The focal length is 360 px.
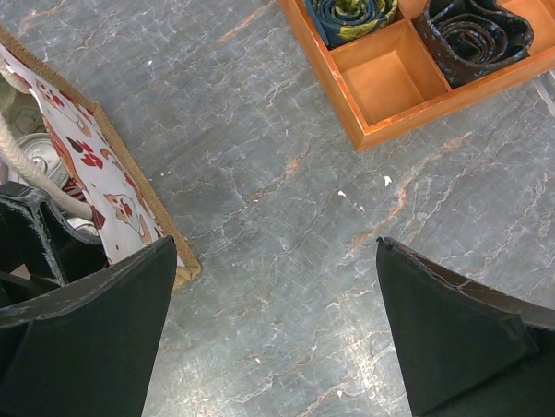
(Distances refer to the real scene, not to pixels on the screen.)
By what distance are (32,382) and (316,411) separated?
12.03 inches

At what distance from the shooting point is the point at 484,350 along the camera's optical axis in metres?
0.067

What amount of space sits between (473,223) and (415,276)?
285mm

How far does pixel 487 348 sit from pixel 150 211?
1.068 ft

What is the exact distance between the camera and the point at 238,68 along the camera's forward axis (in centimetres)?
39.2

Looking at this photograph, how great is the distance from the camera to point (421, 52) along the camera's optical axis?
0.335m

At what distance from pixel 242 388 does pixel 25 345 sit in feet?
0.979

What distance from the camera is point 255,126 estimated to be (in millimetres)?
378

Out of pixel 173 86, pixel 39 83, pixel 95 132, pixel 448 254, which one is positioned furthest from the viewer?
pixel 173 86

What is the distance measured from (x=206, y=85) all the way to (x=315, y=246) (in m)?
0.210

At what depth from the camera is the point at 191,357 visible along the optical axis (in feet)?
1.106

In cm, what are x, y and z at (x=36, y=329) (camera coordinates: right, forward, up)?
(-4.7, 6.9, -2.4)

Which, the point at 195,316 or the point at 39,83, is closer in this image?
the point at 39,83

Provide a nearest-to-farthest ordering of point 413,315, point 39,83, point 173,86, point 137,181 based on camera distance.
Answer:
1. point 413,315
2. point 39,83
3. point 137,181
4. point 173,86

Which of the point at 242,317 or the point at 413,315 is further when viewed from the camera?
the point at 242,317

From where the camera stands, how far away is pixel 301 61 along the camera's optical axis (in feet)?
1.277

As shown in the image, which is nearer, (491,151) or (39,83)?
(39,83)

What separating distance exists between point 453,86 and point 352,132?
9.9 cm

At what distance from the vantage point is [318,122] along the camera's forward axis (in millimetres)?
375

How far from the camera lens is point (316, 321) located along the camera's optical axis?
1.105 ft

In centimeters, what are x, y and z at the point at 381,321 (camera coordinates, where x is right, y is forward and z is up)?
(9.7, 33.3, -10.5)

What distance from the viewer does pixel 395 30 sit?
0.346 meters

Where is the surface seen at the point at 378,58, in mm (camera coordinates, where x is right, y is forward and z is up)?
(107, 379, 159)
